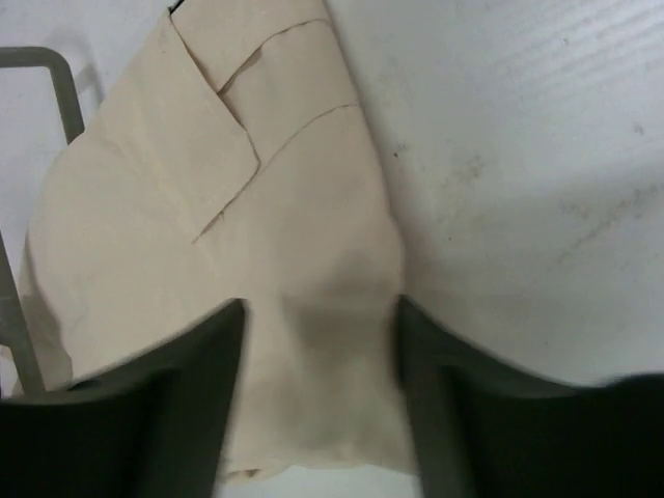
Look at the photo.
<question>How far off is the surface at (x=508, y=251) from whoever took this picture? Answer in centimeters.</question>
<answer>16.0 cm</answer>
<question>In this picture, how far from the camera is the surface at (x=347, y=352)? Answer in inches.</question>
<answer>6.1 in</answer>
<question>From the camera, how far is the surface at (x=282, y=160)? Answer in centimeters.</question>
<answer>17.4 cm</answer>
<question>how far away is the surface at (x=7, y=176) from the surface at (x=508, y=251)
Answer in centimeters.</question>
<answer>46.6 cm</answer>
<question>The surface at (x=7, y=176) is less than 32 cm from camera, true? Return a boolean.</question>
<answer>false</answer>
